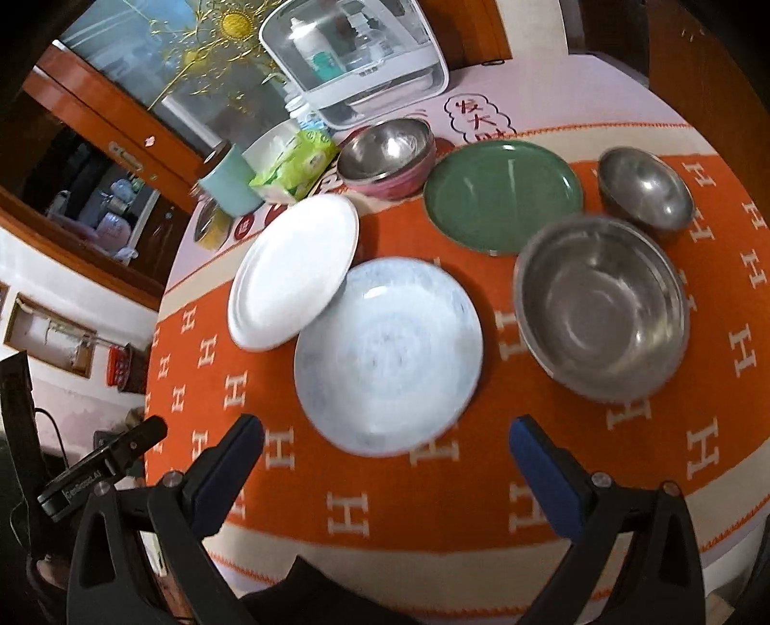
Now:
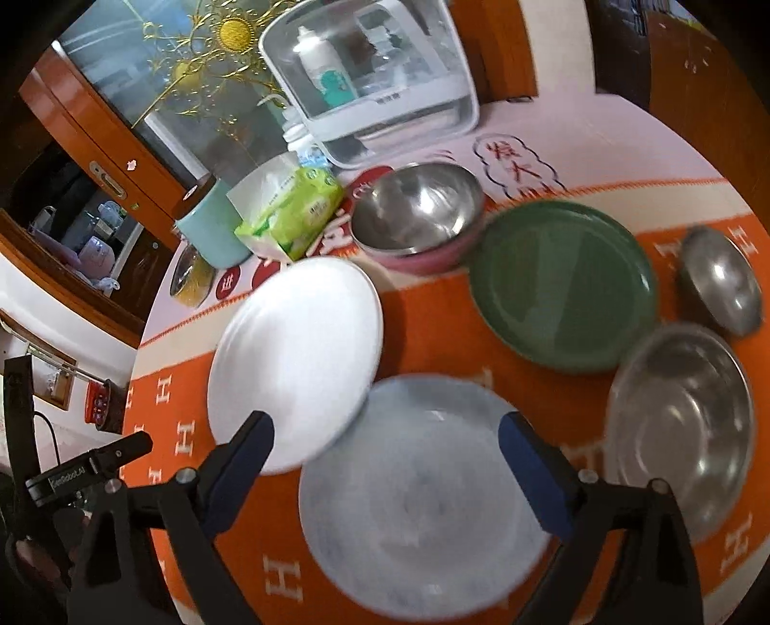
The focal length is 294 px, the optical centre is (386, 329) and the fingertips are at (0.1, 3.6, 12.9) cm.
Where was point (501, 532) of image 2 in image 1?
[448, 375]
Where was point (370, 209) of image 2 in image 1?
[351, 156]
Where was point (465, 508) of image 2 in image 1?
[418, 358]
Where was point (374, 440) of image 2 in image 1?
[350, 311]
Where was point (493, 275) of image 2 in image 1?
[441, 192]
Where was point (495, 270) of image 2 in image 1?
[443, 189]
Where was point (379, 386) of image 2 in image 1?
[354, 270]
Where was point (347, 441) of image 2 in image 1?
[331, 312]
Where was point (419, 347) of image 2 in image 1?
[388, 249]
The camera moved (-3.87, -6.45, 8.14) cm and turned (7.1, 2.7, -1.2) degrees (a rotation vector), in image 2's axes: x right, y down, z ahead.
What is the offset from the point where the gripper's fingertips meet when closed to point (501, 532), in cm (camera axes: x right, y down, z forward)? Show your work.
In image 1: (448, 375)
Lens distortion: too large to triangulate
Depth by eye ≈ 14.9 cm
Right of the camera ≈ 7.6 cm
Down from the camera ≈ 13.4 cm
From the fingertips = (right, down, depth) − fingertips = (7.6, 13.4, 14.9) − (0.1, 3.6, 12.9) = (7.5, 9.8, 2.0) cm
If I closed now, would that point be between the fingertips? no
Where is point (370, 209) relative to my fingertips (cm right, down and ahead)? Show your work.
In image 1: (351, 156)
Lens distortion: too large to triangulate
Depth by eye ≈ 25.9 cm
Right of the camera ≈ -1.5 cm
Down from the camera ≈ -11.3 cm
From the fingertips = (right, down, depth) − fingertips = (-1.5, -11.3, 25.9) − (0.1, 3.6, 12.9) = (-1.6, -14.9, 13.0) cm
If I closed now, would that point be between the fingertips? no
